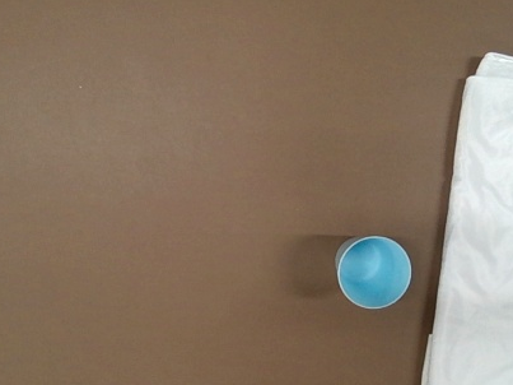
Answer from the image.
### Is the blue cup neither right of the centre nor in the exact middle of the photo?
no

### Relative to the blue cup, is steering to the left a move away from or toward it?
away from

